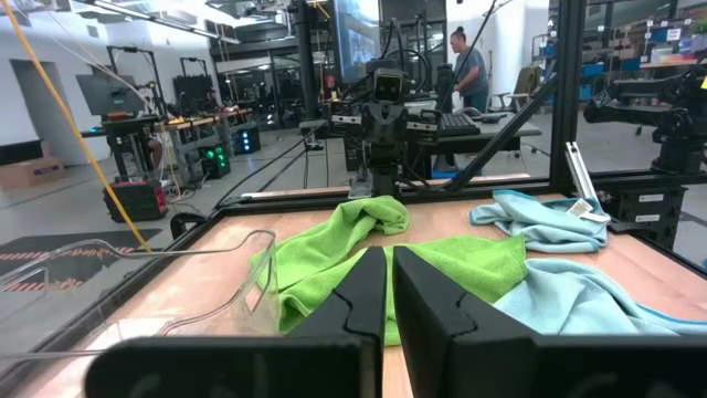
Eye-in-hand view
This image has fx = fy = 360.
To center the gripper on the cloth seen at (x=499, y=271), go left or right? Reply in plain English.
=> The lateral correction needed for the cloth seen at (x=499, y=271) is to the right.
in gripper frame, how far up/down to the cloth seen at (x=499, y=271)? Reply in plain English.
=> For the arm to point straight at the cloth seen at (x=499, y=271), its up/down shift in the gripper's frame is 15.9 cm down.
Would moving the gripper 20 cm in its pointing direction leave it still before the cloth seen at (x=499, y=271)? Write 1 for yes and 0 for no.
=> 1
